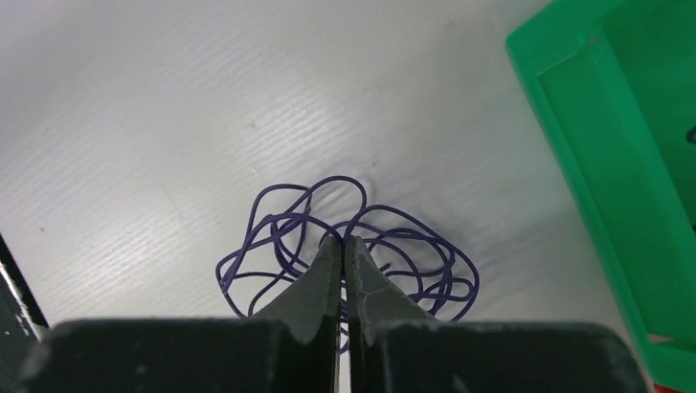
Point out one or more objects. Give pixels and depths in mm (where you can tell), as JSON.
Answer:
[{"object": "green tray", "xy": [614, 185], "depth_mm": 118}, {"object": "purple cable", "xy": [402, 249]}]

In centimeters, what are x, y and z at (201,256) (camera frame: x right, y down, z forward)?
(-7.5, 3.1, 21.0)

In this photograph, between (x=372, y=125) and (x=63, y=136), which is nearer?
(x=372, y=125)

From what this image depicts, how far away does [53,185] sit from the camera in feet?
0.77

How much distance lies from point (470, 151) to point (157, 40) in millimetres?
158

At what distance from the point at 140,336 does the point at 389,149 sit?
0.15 meters

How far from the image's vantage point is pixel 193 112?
20.1 centimetres

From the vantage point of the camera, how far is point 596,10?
0.10 m

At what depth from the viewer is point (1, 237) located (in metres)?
0.25

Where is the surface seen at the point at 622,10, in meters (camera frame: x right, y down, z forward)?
(0.067, -0.045, 0.100)

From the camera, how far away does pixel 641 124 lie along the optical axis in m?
0.11

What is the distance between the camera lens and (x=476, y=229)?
16.9cm

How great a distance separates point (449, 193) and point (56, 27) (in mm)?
222

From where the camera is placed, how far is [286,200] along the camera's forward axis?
0.19m

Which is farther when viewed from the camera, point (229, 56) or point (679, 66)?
point (229, 56)

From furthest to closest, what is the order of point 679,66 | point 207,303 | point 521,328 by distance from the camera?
point 207,303
point 679,66
point 521,328

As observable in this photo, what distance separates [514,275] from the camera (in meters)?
0.17
